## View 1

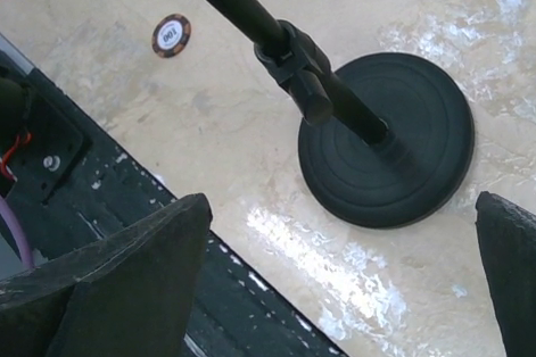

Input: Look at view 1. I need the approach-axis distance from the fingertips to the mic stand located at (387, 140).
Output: Roughly 5.1 inches.
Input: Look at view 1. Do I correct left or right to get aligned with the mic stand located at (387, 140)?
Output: Right!
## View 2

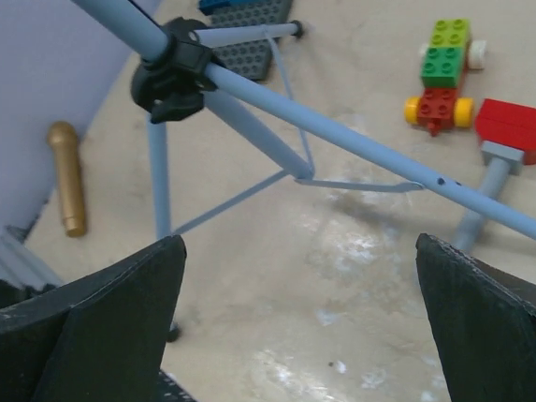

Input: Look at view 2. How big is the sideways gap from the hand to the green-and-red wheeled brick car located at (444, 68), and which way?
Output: Should be 5.2 inches right.
